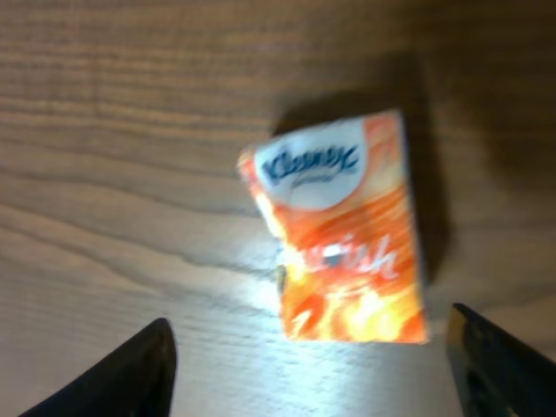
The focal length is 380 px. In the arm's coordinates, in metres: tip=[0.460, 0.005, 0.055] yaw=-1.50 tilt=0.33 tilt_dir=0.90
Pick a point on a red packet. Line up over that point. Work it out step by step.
Red packet: at (324, 175)
Spot straight below the gripper: (321, 295)
Gap right in the picture ~ 0.000 m
Gap up in the picture ~ 0.039 m
Picture right, in the arm's axes = (cos(yaw), sin(yaw)) = (cos(-1.50), sin(-1.50)) = (0.071, -0.997)
Picture up, in the arm's axes = (-sin(yaw), cos(yaw)) = (0.997, 0.071)
Move = gap right * picture right + gap up * picture up = 0.000 * (0.071, -0.997) + 0.039 * (0.997, 0.071) = (0.039, 0.003) m
Goal = tip + move = (0.460, 0.005) + (0.039, 0.003) = (0.499, 0.008) m
Distance to move = sqrt(0.039**2 + 0.003**2) = 0.039 m
Lined up before the move (within 0.02 m)? 0.039 >= 0.02, so no
